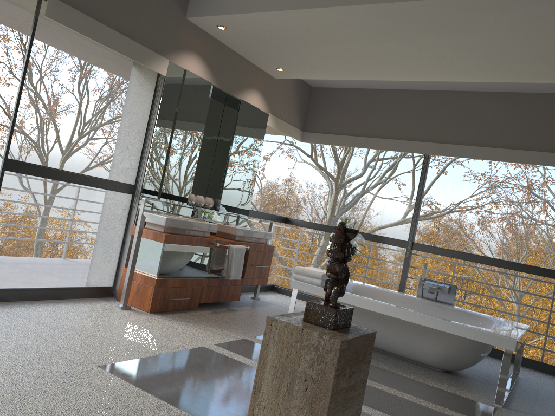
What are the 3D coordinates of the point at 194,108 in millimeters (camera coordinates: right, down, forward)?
(-851, -974, 4947)

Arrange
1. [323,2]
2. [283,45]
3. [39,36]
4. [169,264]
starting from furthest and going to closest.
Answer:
[39,36] > [283,45] > [169,264] > [323,2]

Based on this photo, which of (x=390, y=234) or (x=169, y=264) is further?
(x=390, y=234)

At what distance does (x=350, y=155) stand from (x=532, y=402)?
15527mm

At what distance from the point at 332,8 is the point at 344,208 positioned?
1623 centimetres

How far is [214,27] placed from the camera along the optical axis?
15.7 ft

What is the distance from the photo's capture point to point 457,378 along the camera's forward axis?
4.10 metres

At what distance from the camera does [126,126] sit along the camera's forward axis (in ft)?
27.3

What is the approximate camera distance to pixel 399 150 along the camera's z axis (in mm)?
6129

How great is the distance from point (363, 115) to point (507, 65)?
234 centimetres

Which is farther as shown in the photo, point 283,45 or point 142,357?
point 283,45

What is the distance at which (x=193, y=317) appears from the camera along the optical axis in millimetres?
4386

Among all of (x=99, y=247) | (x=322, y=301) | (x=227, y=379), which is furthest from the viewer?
(x=99, y=247)

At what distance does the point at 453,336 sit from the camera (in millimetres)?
3975

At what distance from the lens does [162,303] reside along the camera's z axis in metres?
4.34

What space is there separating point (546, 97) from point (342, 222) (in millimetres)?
4729

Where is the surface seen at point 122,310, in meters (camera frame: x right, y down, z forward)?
(-1.34, 0.92, 4.15)

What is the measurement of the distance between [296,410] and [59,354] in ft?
6.08

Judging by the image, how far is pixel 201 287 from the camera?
4767 millimetres

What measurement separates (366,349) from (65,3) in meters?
3.41

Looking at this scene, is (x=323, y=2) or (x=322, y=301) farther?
(x=323, y=2)

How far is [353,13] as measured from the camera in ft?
12.7

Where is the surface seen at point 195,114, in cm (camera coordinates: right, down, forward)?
(-85, -92, 497)
